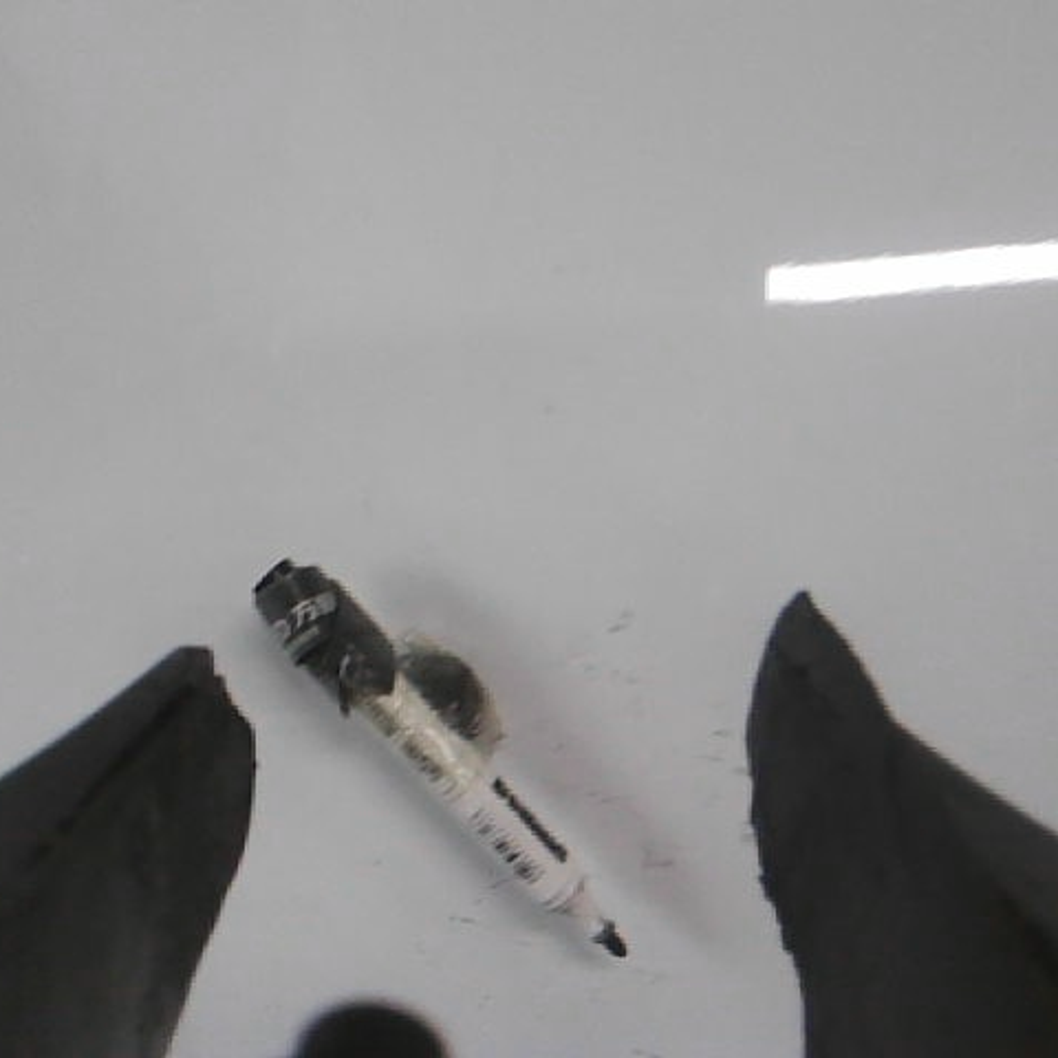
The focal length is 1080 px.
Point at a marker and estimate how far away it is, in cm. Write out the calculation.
Pixel: (430, 706)
Edge pixels: (426, 785), (494, 716)
Size in pixels = √((494 − 426)² + (785 − 716)²) = 97 px
Real size ≈ 2.5 cm
Depth = focal length × real size / size in pixels = 1080 × 2.5 / 97 = 27.8 cm
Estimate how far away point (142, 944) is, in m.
0.09
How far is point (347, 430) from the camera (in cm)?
29.5
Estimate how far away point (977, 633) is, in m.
0.28
